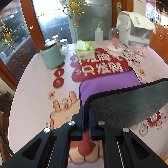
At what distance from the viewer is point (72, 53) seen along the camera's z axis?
0.498 metres

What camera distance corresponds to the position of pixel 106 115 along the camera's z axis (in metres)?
0.126

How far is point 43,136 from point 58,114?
0.232 metres

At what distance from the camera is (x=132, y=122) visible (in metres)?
0.130

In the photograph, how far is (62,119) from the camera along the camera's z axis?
255 millimetres

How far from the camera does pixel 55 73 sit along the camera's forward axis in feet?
1.304

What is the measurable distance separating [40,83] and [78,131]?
1.236 ft

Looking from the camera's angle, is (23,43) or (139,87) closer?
(139,87)

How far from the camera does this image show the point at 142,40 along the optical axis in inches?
16.37

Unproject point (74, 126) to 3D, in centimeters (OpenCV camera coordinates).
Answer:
(-1.0, 4.4, 7.3)

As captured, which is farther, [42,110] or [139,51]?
[139,51]

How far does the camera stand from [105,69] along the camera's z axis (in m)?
0.380

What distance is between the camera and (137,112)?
0.132 meters

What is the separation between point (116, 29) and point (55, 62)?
0.390 meters

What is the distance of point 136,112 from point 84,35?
744mm

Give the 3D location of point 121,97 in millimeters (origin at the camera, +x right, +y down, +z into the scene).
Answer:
(72, 26, 140)

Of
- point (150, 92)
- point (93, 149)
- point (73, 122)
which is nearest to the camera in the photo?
point (73, 122)
